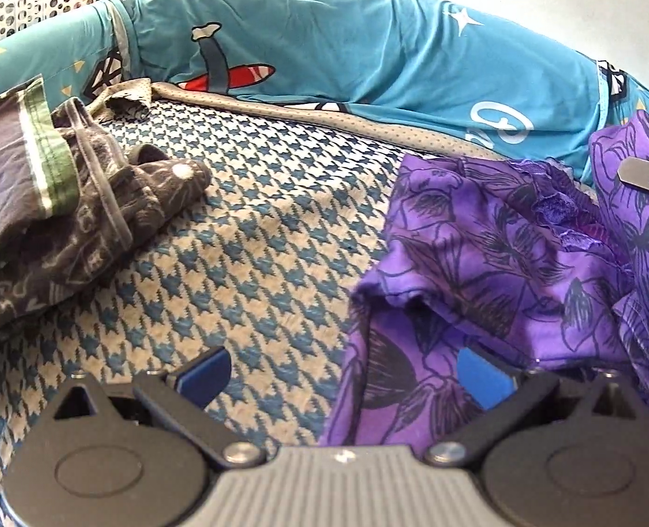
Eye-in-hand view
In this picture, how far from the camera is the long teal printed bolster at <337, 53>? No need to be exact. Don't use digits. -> Three hundred seventy millimetres.
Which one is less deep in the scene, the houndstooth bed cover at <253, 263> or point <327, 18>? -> The houndstooth bed cover at <253, 263>.
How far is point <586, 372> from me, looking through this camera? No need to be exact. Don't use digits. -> One hundred eighty-one millimetres.
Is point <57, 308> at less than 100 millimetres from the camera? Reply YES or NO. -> NO.
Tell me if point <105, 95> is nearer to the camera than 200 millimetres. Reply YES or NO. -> NO.
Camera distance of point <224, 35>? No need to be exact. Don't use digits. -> Three hundred eighty-seven millimetres.
